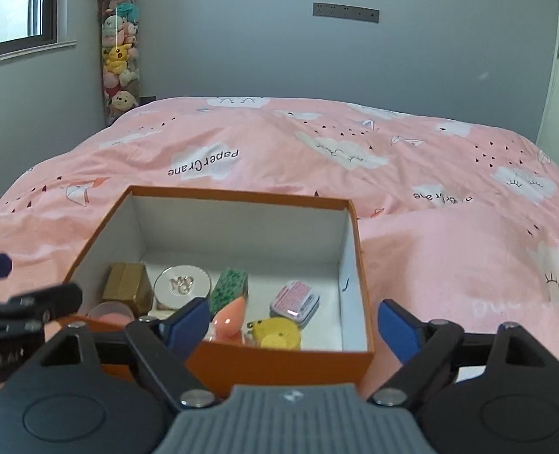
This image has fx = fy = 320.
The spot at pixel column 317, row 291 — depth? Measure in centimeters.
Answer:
40.9
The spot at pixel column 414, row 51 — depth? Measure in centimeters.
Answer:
180.4
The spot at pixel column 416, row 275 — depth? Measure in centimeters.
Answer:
32.1
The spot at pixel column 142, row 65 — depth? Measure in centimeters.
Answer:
197.7
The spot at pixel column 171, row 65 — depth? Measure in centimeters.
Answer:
198.1
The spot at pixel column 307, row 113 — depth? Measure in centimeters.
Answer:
110.4
